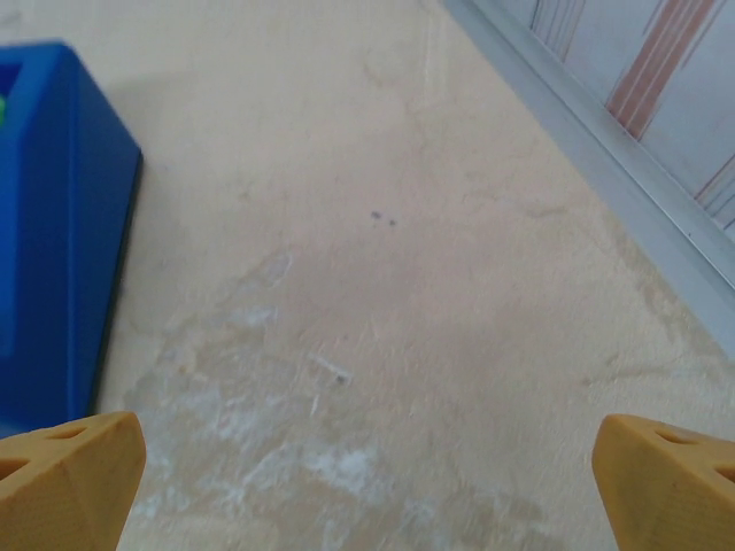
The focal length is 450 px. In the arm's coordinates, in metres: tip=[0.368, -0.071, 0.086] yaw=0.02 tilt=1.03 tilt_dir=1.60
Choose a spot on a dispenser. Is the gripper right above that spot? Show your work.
Dispenser: pixel (52, 230)
Spot straight below the gripper: (372, 484)
Offset right in the picture: about -0.113 m
Offset up in the picture: about 0.077 m
Picture right, in the arm's axes = (cos(yaw), sin(yaw)) = (cos(0.02), sin(0.02)) = (1.000, 0.020)
Picture up, in the arm's axes = (-sin(yaw), cos(yaw)) = (-0.020, 1.000)
Move = offset right * picture right + offset up * picture up = -0.113 * (1.000, 0.020) + 0.077 * (-0.020, 1.000) = (-0.115, 0.075) m
New position = tip + move = (0.368, -0.071) + (-0.115, 0.075) = (0.253, 0.004) m
Length of the move = sqrt((-0.115)^2 + 0.075^2) = 0.137 m
Lined up (within 0.02 m)? 0.137 >= 0.02, so no
